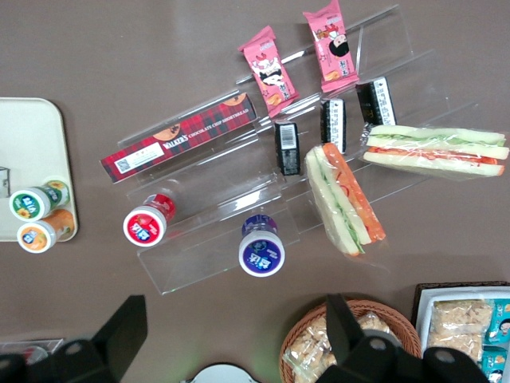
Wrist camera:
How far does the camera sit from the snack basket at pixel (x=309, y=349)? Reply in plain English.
The snack basket at pixel (x=309, y=349) sits about 59.8 cm away.
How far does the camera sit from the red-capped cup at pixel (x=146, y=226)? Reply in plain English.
The red-capped cup at pixel (x=146, y=226) sits about 41.5 cm away.
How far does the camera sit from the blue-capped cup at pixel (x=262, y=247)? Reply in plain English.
The blue-capped cup at pixel (x=262, y=247) sits about 36.2 cm away.
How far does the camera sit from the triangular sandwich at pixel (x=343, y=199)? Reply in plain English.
The triangular sandwich at pixel (x=343, y=199) sits about 37.0 cm away.
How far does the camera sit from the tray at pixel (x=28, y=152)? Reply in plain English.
The tray at pixel (x=28, y=152) sits about 55.0 cm away.
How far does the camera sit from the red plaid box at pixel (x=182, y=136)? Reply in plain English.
The red plaid box at pixel (x=182, y=136) sits about 44.9 cm away.
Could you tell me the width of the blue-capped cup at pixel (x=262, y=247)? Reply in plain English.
5.2 cm wide.
